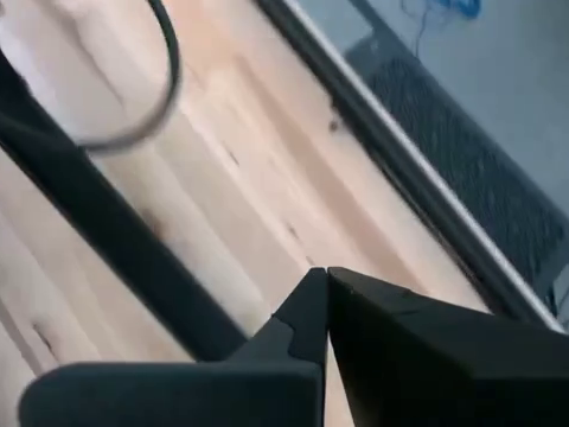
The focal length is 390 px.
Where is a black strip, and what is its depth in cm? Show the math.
Pixel: (504, 298)
Edges: (386, 175), (409, 156)
Size in the image = sqrt((409 - 386)^2 + (175 - 156)^2) = 30 px
True size ≈ 3.0 cm
Depth = focal length * true size / size in the image = 390 * 3.0 / 30 = 39.0 cm
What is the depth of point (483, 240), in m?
0.390
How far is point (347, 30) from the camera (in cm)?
151.3
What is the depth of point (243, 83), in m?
0.394
